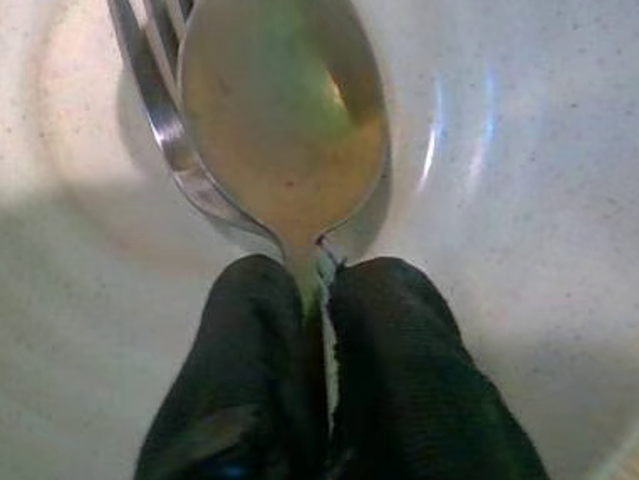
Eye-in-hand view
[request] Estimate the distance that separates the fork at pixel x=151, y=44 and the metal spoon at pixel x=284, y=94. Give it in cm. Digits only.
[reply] 2.6
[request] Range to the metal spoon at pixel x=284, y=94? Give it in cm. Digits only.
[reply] 12.6
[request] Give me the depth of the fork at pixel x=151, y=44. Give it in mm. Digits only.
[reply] 123
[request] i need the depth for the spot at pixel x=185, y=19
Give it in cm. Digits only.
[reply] 12.4
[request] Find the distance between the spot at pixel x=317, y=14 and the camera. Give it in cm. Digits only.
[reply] 13.3
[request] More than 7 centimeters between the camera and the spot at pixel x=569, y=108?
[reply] yes
